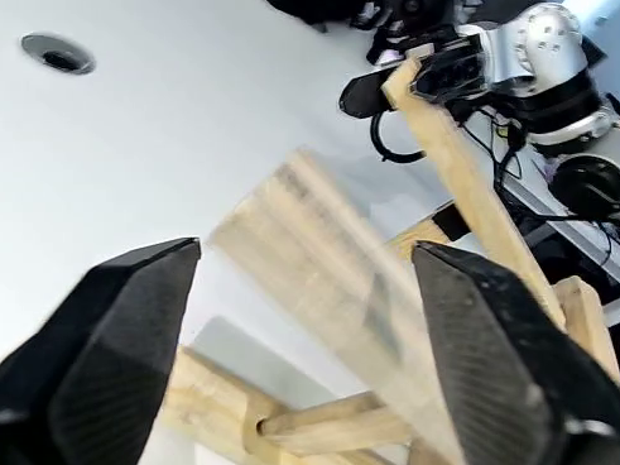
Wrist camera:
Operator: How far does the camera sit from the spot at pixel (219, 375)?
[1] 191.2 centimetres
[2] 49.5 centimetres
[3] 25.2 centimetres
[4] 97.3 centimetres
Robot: 3
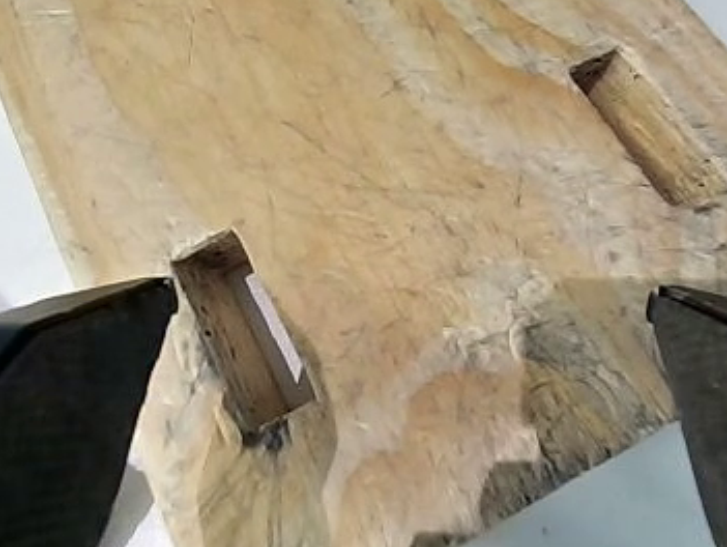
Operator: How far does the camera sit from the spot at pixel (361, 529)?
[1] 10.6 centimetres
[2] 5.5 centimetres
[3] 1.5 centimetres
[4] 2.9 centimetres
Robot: 1
